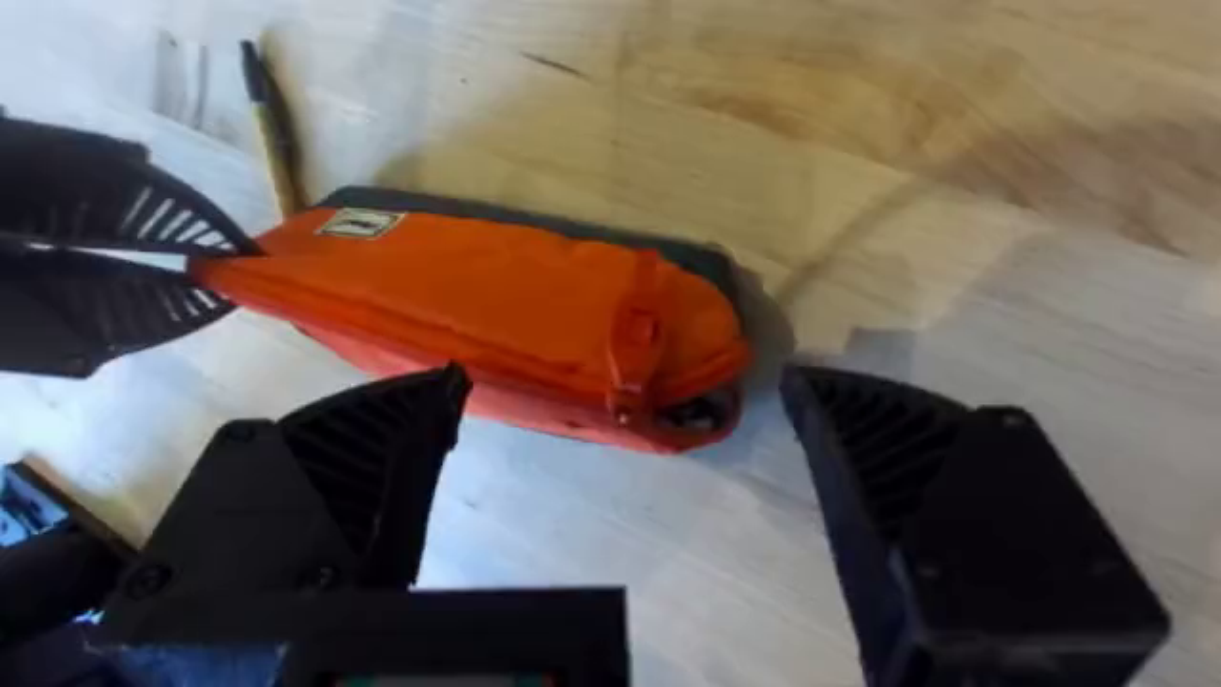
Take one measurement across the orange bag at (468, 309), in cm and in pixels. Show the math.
Real size ≈ 21.0 cm
Endpoints: (195, 257), (746, 362)
Size in the image = √((746 - 195)² + (362 - 257)²) = 561 px
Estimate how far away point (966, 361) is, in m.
0.25
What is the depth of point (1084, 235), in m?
0.23
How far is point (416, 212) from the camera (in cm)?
29.4
